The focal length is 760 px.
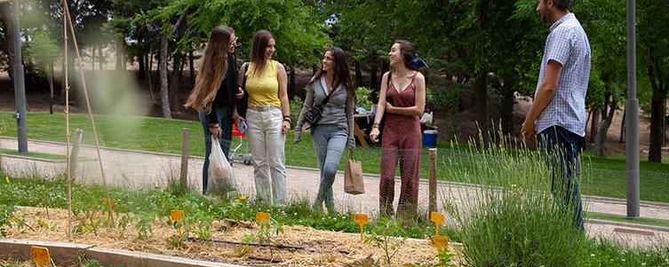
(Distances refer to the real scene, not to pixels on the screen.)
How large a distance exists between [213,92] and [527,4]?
1455 centimetres

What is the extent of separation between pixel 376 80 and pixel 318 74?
51660 millimetres

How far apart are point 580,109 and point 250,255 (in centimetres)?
244

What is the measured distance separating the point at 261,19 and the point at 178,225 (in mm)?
23453

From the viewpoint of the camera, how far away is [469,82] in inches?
1781

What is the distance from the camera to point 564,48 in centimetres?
513

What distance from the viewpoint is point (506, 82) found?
120 ft

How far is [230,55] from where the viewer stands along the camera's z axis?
316 inches

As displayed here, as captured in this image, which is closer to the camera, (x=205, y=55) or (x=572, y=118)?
(x=572, y=118)

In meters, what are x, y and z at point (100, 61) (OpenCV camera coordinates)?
(-1.41, -0.43, 4.54)

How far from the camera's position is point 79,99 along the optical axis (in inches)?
223

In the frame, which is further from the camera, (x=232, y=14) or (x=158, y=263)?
(x=232, y=14)

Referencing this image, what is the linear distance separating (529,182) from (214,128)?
4388mm

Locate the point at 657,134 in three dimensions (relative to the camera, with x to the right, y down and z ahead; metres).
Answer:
(11.90, 0.03, 27.80)

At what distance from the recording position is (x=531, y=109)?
204 inches

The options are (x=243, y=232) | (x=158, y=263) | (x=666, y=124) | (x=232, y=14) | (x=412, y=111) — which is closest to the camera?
(x=158, y=263)

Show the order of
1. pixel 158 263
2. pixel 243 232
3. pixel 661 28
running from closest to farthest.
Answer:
pixel 158 263
pixel 243 232
pixel 661 28

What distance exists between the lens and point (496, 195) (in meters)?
4.16

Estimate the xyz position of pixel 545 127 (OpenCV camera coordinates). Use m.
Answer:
(1.45, -0.04, 5.22)

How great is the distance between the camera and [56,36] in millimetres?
7028

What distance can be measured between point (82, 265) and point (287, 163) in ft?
40.1

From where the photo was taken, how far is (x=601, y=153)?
35421mm
